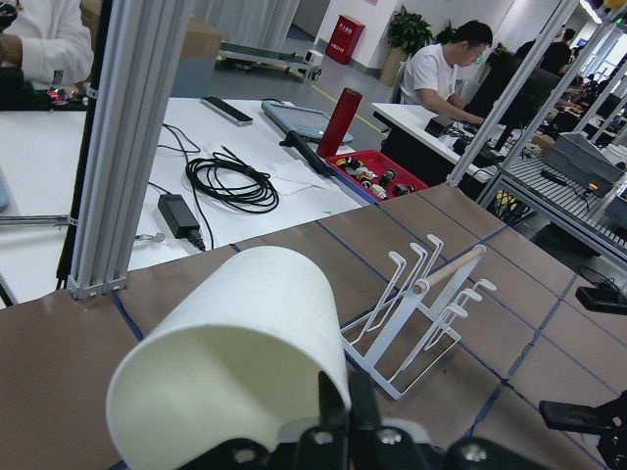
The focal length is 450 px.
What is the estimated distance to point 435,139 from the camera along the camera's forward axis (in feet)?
6.644

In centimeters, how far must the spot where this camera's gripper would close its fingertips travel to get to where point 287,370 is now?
4.8

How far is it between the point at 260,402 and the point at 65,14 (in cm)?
150.3

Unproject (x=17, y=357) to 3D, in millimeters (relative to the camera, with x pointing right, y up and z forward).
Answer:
(-320, -132, 481)

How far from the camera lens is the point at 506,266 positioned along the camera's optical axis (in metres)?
1.162

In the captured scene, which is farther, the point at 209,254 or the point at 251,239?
the point at 251,239

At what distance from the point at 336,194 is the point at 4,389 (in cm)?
94.9

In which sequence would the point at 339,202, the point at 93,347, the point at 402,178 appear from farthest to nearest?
the point at 402,178, the point at 339,202, the point at 93,347

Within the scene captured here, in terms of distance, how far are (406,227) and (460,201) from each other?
0.388 metres

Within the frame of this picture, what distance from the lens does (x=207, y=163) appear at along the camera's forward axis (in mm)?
1115

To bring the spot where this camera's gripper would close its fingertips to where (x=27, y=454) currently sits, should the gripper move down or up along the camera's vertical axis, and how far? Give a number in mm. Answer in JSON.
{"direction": "down", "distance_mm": 145}

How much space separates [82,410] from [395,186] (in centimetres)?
110.1

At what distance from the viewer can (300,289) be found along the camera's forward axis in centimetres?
17.4

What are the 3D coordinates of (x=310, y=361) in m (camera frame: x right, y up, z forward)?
(-0.003, -0.055, 0.194)

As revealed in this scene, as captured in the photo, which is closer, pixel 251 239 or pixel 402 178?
pixel 251 239

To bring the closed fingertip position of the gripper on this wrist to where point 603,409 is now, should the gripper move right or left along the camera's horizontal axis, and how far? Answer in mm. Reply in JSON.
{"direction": "right", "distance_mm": 193}

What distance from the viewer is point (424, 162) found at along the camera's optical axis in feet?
6.734

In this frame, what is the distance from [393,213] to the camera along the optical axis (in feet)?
3.752

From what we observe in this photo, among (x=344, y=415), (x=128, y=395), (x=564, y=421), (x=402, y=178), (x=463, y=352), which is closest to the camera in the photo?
(x=344, y=415)

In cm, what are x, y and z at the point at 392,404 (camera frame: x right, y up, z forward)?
(10.6, -24.2, 64.3)

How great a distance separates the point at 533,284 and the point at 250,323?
3.783 ft

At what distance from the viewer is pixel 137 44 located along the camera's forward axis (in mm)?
412

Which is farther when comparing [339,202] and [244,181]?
[339,202]

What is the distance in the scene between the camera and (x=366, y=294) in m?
0.828

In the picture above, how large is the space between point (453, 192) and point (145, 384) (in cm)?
137.6

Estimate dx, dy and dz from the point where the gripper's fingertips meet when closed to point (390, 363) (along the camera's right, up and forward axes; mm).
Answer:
(101, -143, 544)

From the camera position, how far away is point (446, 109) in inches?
95.22
